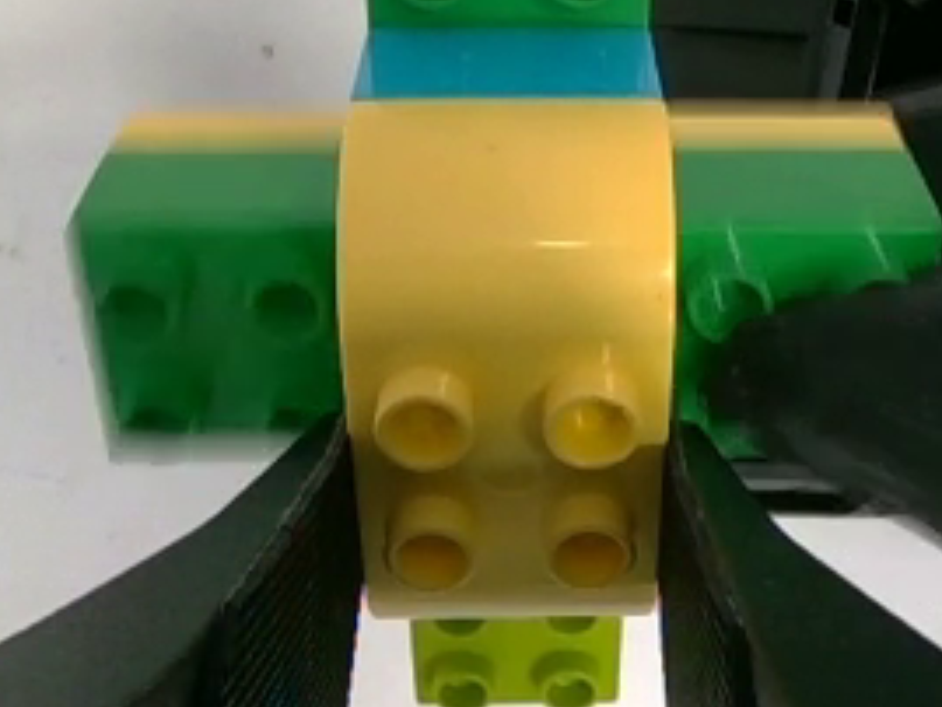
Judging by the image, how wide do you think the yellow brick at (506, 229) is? ~1.2in
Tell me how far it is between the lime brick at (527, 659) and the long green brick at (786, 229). ~3.2in
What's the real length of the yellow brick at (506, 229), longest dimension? ~2.2in
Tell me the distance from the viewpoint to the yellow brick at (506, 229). ~5.0in
